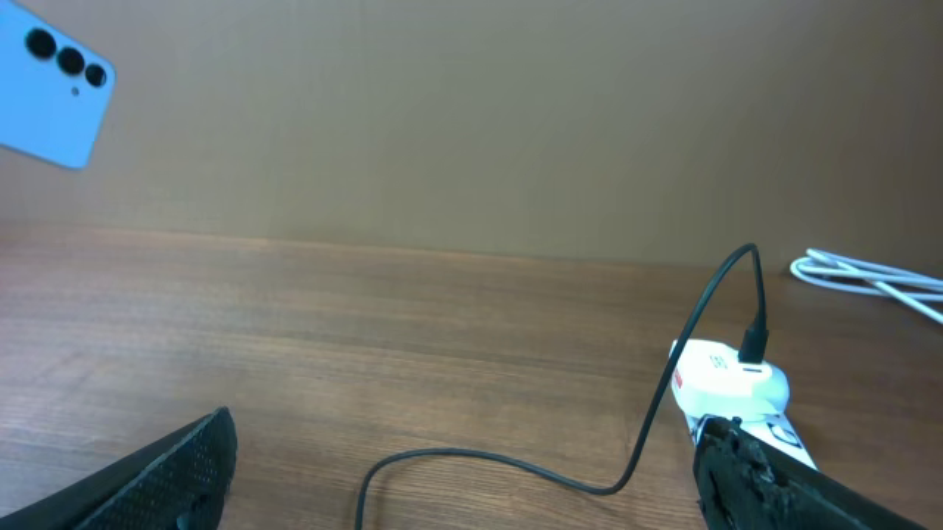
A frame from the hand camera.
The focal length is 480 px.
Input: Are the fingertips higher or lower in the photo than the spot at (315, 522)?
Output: higher
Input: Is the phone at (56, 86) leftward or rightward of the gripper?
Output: left
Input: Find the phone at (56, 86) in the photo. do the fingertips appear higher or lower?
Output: lower
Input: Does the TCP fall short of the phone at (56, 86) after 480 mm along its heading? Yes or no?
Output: no
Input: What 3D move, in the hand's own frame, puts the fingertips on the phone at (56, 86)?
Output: 227 mm to the left, 52 mm up, 204 mm forward
